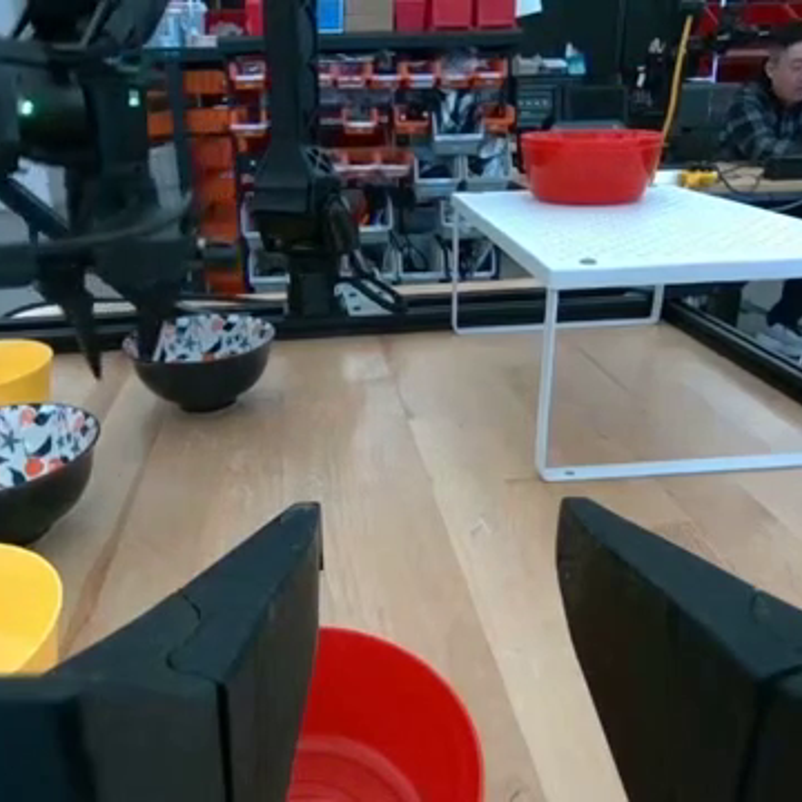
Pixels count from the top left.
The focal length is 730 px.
the red bowl at (388, 747) approach depth from the jaw tips: 107 mm.
the red bowl at (388, 747) lateral offset from the jaws: Left: 2 mm.
Cam-frame gripper up/down to face the red bowl at (388, 747): Down.
